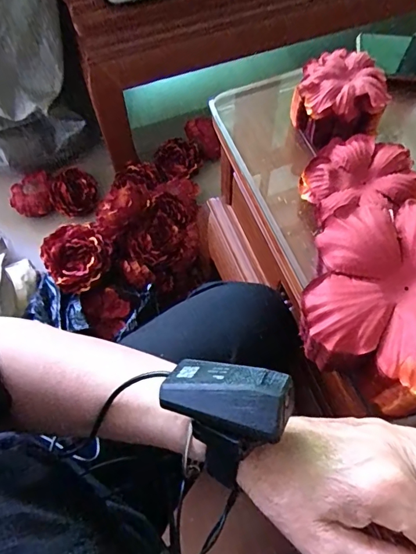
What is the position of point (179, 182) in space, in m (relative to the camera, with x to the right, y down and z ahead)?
(-0.067, -0.222, 1.011)

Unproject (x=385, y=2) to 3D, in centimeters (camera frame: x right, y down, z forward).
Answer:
(36.9, -57.2, 89.8)

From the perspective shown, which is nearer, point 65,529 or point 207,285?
point 65,529

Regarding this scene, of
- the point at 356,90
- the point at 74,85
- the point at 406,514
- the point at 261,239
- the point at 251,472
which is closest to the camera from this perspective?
the point at 406,514

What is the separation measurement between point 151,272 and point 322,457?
65.2 cm

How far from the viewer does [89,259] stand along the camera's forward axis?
30.86 inches

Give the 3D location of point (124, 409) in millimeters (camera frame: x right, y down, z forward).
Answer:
(-53, 84, 272)

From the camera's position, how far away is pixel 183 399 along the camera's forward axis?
233mm

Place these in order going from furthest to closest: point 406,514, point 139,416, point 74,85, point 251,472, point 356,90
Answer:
point 74,85
point 356,90
point 139,416
point 251,472
point 406,514

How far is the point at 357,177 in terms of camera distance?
395 millimetres

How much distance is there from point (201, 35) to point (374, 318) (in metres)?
0.73

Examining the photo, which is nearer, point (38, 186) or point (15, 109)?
point (15, 109)

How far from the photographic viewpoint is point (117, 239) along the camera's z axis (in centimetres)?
81.6

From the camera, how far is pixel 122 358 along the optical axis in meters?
0.30

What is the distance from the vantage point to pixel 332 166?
15.89 inches

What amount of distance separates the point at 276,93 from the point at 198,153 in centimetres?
62.2

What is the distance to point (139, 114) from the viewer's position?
1176 millimetres

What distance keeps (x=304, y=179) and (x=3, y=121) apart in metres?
0.75

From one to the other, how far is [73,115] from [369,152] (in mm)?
757

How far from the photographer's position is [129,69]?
854 millimetres

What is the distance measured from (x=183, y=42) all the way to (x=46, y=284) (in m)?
0.54

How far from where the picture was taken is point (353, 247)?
30.4 centimetres

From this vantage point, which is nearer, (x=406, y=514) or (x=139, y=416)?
(x=406, y=514)
